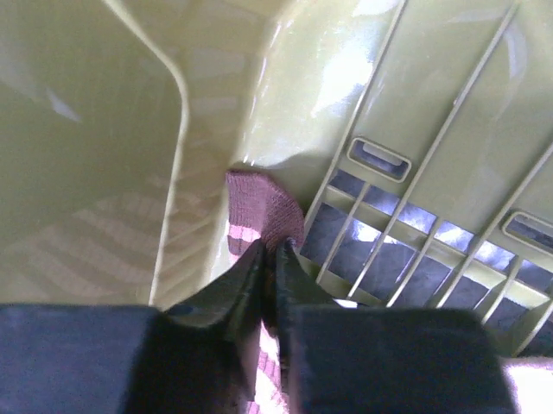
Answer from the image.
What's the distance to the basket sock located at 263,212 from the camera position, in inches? about 6.0 in
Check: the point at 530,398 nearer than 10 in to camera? yes
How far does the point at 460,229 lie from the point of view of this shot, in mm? about 132 mm
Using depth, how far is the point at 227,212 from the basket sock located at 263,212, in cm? about 3.1 cm
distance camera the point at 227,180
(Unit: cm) about 16.3 cm
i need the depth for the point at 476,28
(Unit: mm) about 108 mm
